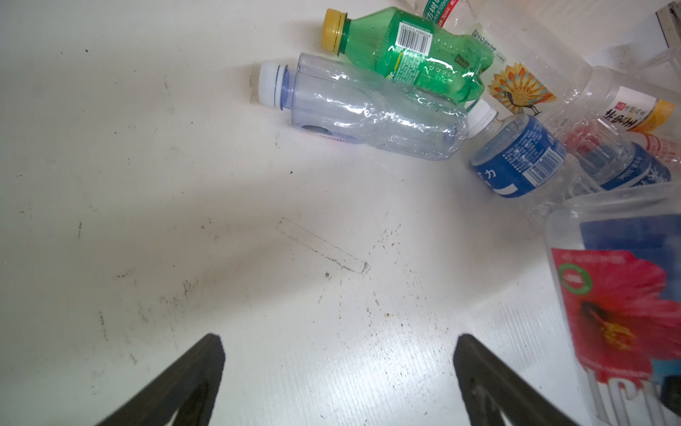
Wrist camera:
Suppose I flip the picture like a mirror. Where does the green bottle at (398, 45) land relative to the white cap at (270, 82): left or right?
A) right B) left

B)

If the camera were centred on the white cap at (270, 82) and should pan to centre the green bottle at (398, 45), which pan direction would be an error, right or left?
A) right B) left

B)

